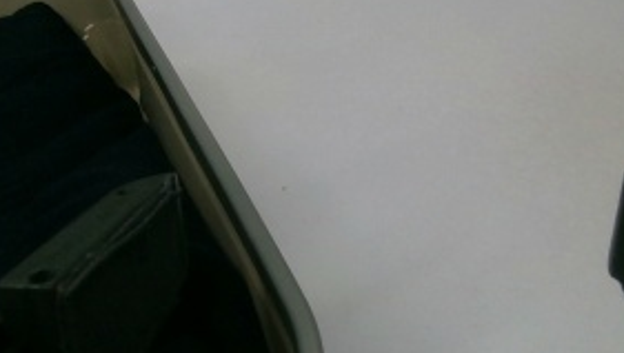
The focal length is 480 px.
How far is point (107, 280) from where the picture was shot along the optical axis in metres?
0.069

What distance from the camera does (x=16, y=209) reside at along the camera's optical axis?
0.185m

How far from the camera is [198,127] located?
138mm

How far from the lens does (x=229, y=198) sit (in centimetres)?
12.1

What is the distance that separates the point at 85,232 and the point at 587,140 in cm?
25.9

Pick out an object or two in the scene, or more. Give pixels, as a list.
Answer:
- grey plastic tray (207, 187)

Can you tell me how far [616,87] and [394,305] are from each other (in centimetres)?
20.5

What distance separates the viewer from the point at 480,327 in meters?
0.189

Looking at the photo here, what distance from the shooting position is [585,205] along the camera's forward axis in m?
0.225

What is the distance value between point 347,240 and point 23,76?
6.26 inches

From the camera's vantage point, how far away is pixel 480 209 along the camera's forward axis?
226 mm

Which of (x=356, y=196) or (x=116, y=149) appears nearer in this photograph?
(x=116, y=149)

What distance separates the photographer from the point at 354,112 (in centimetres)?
27.4

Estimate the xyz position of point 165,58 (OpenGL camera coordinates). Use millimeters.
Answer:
(-48, 39, -160)

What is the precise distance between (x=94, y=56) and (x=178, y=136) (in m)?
0.137

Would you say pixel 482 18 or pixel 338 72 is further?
pixel 482 18

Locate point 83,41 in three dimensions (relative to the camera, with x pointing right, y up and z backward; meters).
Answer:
(-0.118, 0.071, -0.257)

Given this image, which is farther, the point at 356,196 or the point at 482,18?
the point at 482,18
